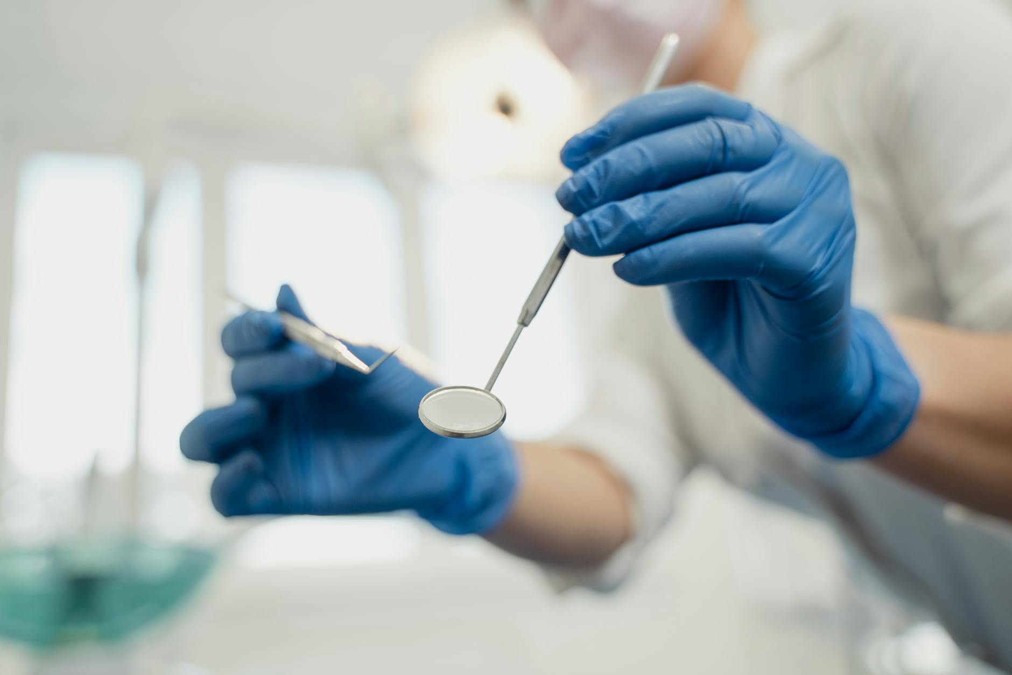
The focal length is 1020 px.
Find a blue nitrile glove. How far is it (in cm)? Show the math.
Pixel: (745, 258)
Endpoints: (617, 110), (897, 438)
Size in the image = √((897 − 617)² + (438 − 110)²) = 431 px
Real size ≈ 15.7 cm
Distance = focal length × real size / size in the image = 1020 × 15.7 / 431 = 37.2 cm
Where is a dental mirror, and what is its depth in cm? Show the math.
Pixel: (482, 401)
Endpoints: (448, 435), (676, 36)
Size in the image = √((676 − 448)² + (435 − 36)²) = 460 px
Real size ≈ 14.3 cm
Distance = focal length × real size / size in the image = 1020 × 14.3 / 460 = 31.7 cm
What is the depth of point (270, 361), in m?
0.384
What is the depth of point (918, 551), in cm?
52.0
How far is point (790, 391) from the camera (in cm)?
40.3
